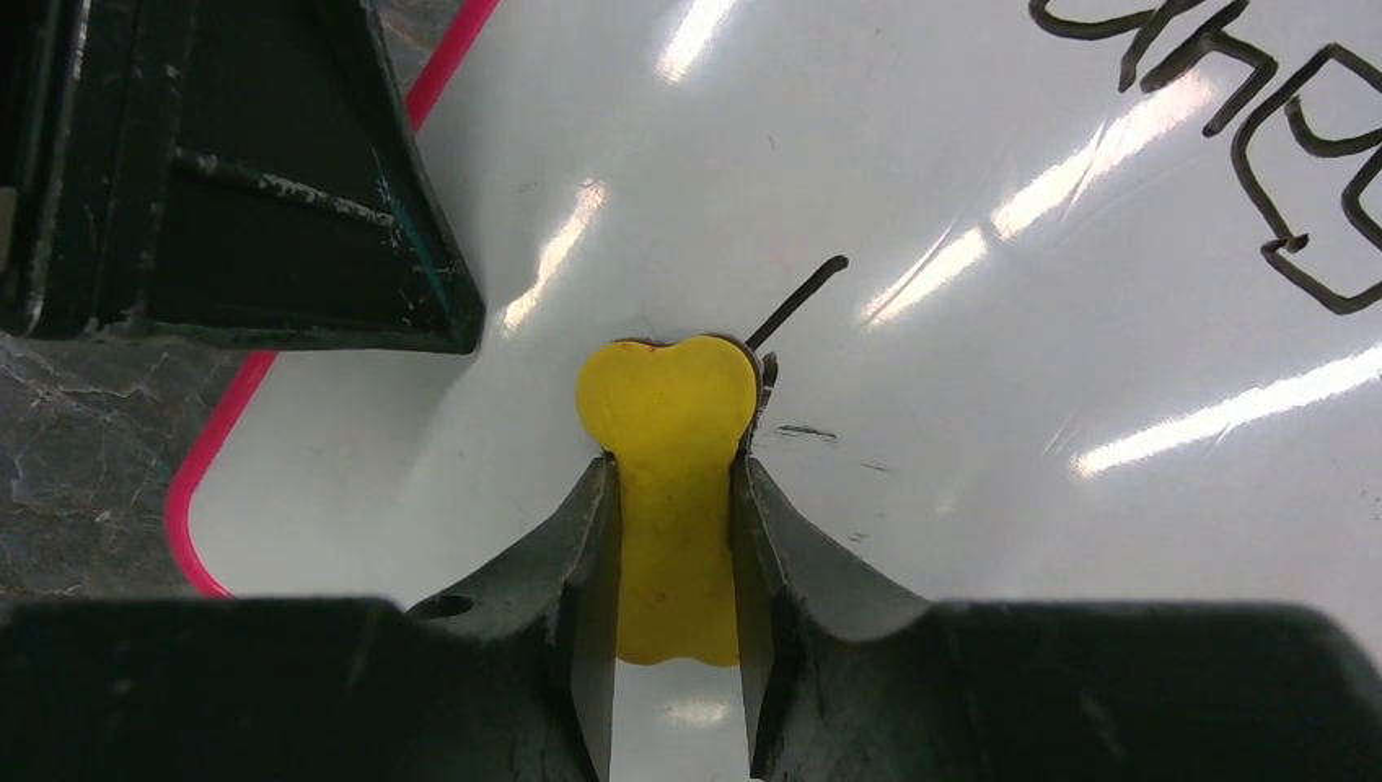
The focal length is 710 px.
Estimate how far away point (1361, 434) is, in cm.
14.6
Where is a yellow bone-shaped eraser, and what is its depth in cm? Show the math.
Location: (664, 398)
Edges: (667, 347), (667, 658)
Span in pixels = 658 − 347 = 311 px
Physical span ≈ 6.5 cm
Depth = focal length × physical span / span in pixels = 710 × 6.5 / 311 = 14.8 cm
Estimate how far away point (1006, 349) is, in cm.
14.9
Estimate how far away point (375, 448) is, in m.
0.17
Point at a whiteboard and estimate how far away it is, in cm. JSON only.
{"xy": [1081, 359], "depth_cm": 14.8}
